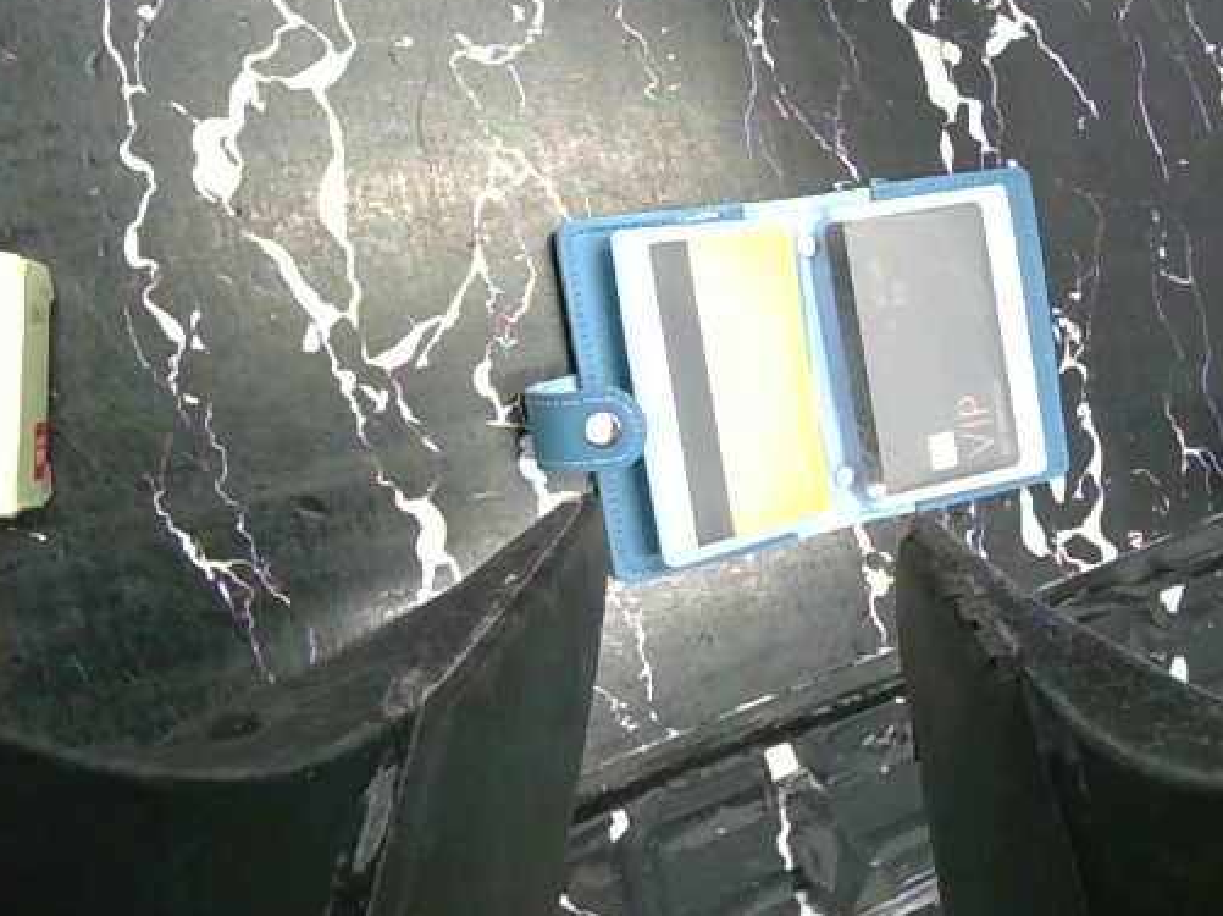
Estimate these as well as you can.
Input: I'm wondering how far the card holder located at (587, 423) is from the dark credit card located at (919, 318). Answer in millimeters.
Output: 114mm.
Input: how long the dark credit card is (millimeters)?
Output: 84mm.
